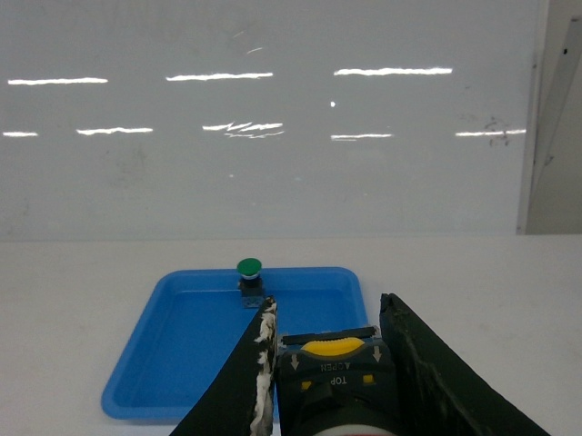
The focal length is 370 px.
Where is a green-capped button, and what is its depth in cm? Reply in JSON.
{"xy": [247, 267], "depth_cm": 54.5}
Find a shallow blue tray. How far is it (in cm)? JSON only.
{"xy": [183, 364], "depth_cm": 48.9}
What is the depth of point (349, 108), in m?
0.718
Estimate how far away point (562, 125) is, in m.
0.708
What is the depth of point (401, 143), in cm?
73.1
